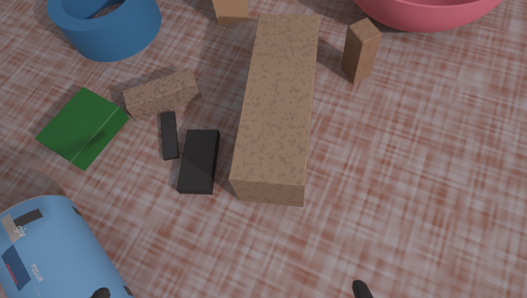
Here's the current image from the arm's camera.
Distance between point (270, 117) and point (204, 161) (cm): 7.9
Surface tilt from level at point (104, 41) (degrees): 90
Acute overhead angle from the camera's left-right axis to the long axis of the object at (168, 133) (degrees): 80
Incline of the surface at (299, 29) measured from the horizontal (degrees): 0
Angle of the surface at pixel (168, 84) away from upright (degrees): 90
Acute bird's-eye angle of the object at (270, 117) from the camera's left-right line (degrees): 82
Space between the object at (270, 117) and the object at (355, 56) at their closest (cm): 2.5
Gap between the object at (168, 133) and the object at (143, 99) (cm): 0.4
